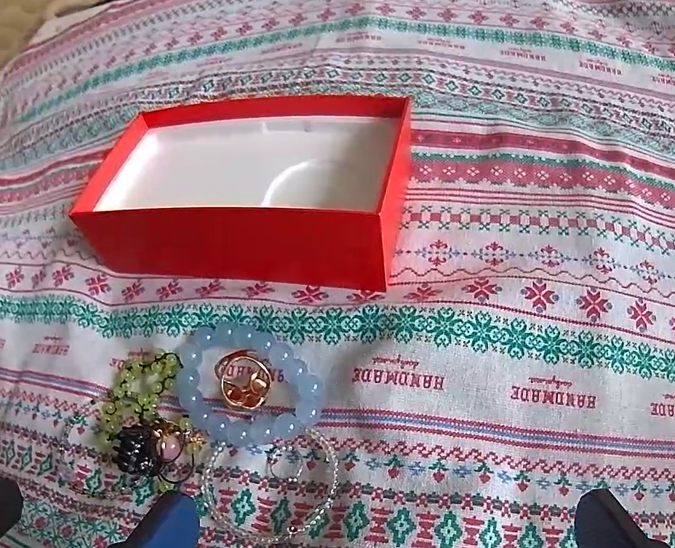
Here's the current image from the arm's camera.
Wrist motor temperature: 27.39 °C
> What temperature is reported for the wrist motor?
27.39 °C
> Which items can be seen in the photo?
An open red box with a white interior, several beaded bracelets and small pieces of jewellery, a patterned cloth, and parts of the gripper are visible.
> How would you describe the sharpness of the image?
Slightly soft, but clear overall.
> Let me know the depth of the point at (624, 524). Report lengths in mm.
68
> How much distance separates the camera from the black charm seen at (135, 446) (mm)?
190
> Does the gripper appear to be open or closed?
It appears to be open.
> Could you tell me how far apart the black charm seen at (135, 446) and the open red box seen at (237, 238) really are (mm)?
113
> Report the depth value at the point at (442, 356). Report lengths in mm.
197
